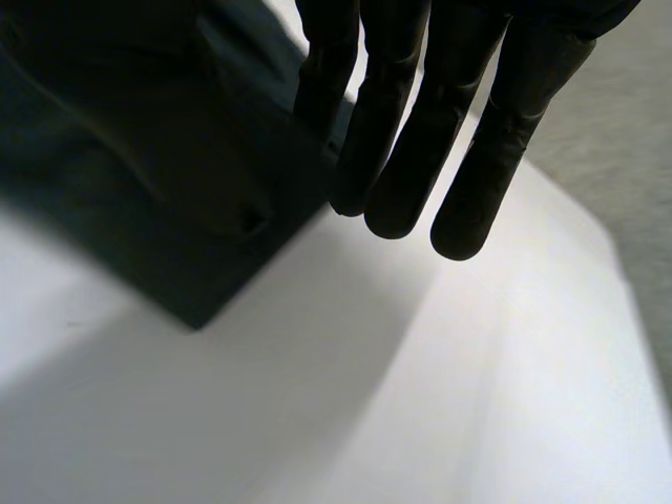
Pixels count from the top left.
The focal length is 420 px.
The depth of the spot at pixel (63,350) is 10.7 cm.
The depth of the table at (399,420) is 14.8 cm.
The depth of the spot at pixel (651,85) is 48.0 cm.
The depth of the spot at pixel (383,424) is 14.3 cm.
